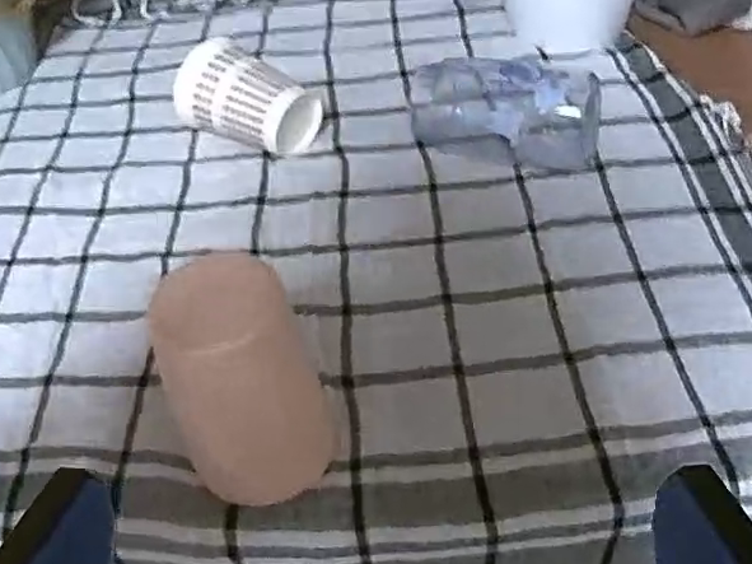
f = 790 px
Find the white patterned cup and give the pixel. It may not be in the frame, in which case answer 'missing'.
column 246, row 97
